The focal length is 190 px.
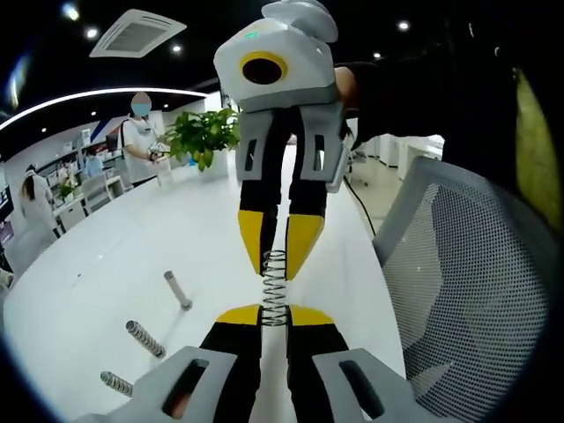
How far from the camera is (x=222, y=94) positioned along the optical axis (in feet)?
5.243

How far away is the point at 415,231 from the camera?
22.0cm

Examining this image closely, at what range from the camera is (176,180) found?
899 mm

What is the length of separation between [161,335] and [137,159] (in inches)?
60.41

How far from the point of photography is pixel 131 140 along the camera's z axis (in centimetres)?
100.0

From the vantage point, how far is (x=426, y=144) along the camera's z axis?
7.715 ft

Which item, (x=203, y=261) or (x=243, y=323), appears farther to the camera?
(x=203, y=261)

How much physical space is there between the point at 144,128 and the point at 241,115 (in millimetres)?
1551

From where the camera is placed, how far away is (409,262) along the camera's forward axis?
0.702 feet

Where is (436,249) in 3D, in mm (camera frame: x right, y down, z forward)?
(202, 40, 171)

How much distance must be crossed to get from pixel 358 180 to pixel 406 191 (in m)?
3.160

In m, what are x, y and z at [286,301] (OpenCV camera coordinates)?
(0.010, 0.098, 0.205)

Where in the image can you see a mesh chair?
(477, 264)

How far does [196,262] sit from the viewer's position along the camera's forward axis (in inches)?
11.07

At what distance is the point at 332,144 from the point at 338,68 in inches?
4.45

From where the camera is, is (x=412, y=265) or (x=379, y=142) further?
(x=379, y=142)

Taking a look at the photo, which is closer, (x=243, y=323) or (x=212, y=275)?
(x=243, y=323)

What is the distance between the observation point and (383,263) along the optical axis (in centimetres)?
26.9
